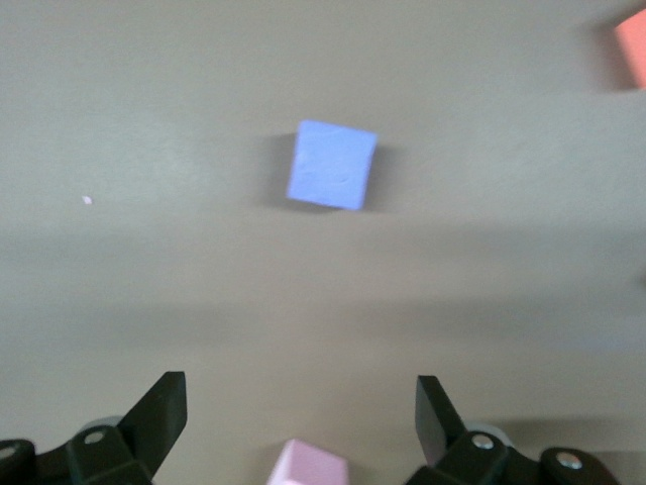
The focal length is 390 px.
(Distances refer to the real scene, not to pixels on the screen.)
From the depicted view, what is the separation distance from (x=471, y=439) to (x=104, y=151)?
0.375 m

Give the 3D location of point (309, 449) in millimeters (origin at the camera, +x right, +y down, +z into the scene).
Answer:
(-17, 204, 392)

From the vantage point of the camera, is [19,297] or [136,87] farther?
[19,297]

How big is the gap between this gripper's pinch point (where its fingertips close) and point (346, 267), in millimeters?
215

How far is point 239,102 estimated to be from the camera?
0.350 meters

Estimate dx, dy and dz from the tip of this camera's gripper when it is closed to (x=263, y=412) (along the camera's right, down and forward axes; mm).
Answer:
(-52, 105, 229)

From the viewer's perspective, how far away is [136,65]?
1.131 feet

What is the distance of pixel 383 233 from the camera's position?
1.208 feet

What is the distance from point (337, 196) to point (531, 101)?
0.670 ft

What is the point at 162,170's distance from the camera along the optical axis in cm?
35.8

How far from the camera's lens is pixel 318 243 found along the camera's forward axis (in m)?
0.369

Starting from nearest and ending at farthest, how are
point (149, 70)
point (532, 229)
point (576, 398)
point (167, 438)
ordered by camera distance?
point (167, 438), point (149, 70), point (532, 229), point (576, 398)

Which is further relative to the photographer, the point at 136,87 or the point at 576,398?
the point at 576,398

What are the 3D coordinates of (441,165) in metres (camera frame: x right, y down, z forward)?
(0.106, -0.075, 0.359)

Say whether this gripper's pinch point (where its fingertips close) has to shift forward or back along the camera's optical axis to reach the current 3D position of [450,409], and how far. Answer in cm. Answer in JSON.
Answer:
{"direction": "back", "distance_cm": 4.1}

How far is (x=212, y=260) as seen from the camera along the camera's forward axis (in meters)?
0.371

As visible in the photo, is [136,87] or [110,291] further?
[110,291]

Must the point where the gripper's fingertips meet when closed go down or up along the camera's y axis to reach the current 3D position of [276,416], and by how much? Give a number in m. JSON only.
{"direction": "down", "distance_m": 0.109}

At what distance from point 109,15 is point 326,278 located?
0.302 m

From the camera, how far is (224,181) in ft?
1.181

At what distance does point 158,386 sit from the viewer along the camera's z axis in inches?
5.31

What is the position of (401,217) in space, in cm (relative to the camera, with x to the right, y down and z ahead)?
(7.0, -2.7, 36.6)

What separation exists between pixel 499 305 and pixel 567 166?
14.4cm

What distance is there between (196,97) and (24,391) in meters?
0.337

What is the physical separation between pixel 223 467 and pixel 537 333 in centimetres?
34.5

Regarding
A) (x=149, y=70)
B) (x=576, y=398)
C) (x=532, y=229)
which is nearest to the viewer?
(x=149, y=70)

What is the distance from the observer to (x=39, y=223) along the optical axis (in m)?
0.364
